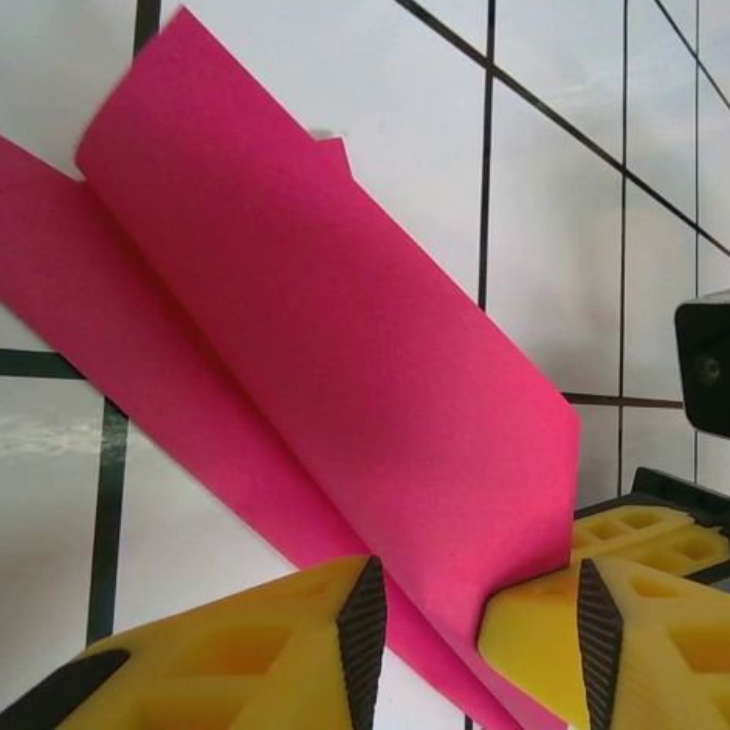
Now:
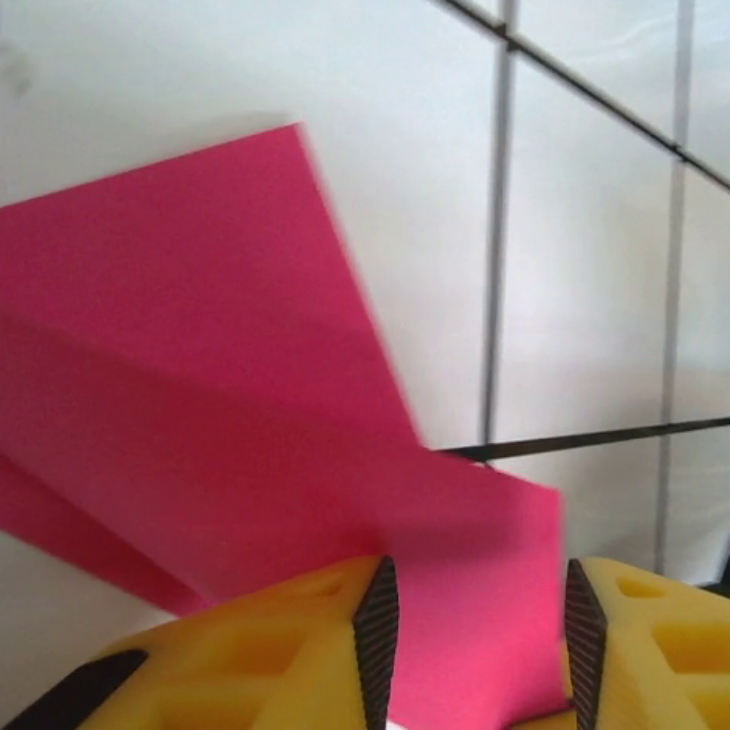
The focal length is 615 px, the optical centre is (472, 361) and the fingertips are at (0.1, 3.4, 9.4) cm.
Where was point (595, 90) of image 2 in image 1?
[558, 116]
